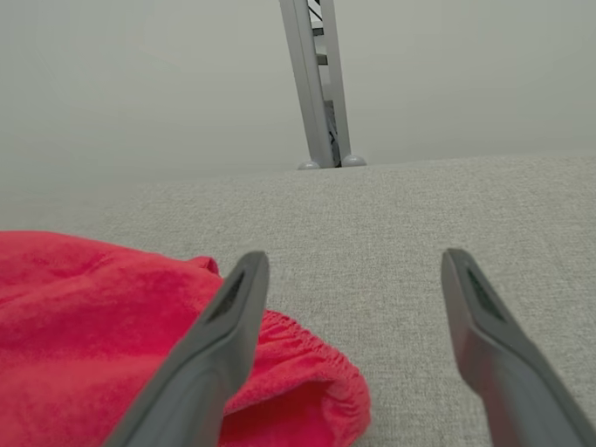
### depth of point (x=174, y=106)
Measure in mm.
613mm.

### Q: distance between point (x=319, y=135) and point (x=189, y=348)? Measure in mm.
559mm.

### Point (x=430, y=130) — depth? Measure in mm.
585mm.

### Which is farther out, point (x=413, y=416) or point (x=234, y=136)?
Point (x=234, y=136).

